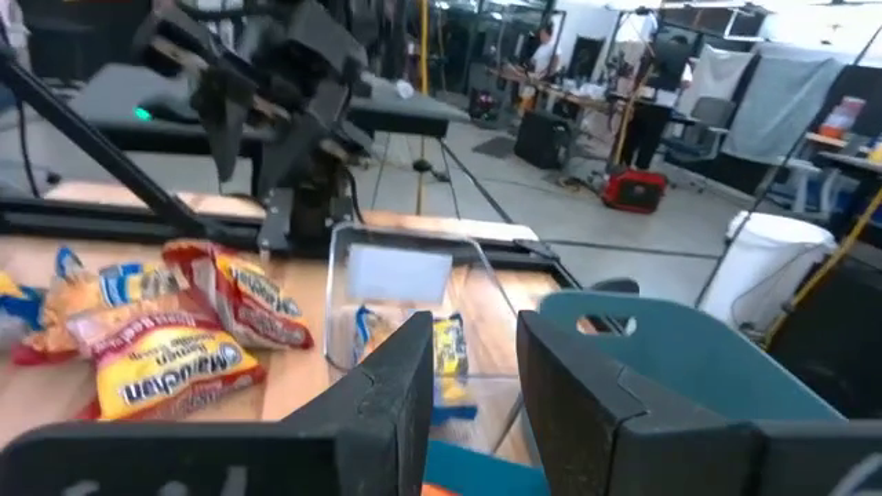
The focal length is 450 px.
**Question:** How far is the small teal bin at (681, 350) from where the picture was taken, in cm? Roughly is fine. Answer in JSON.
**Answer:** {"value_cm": 41}

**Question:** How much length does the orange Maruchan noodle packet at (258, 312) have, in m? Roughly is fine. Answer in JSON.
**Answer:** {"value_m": 0.14}

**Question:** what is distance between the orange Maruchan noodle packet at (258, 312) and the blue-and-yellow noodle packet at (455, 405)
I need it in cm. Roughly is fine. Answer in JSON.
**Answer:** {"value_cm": 19}

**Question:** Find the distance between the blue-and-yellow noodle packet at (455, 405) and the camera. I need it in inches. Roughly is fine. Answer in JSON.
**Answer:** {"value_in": 15}

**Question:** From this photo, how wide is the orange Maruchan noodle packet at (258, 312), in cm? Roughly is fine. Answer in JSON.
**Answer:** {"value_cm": 5}

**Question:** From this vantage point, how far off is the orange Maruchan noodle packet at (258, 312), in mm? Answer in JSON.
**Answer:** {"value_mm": 390}

